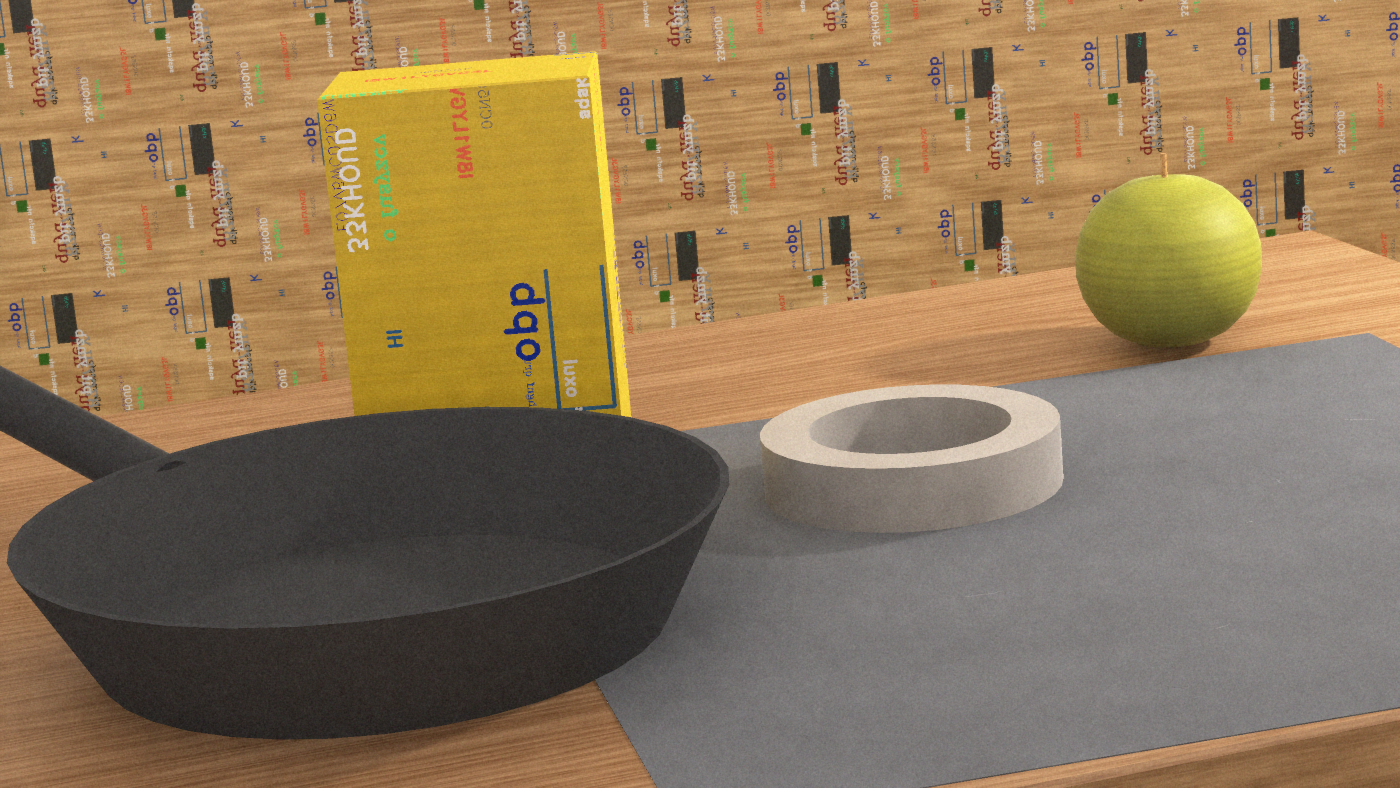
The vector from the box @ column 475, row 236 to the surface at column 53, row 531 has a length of 19.9 cm.
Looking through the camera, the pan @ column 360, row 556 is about 109.0 cm away.
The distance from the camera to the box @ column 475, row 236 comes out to 112.7 cm.
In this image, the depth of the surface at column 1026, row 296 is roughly 140.7 cm.
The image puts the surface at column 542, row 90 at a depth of 111.2 cm.
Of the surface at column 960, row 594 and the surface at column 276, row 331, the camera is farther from the surface at column 276, row 331.
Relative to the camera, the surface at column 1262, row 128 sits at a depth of 429.9 cm.
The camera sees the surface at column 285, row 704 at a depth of 91.7 cm.
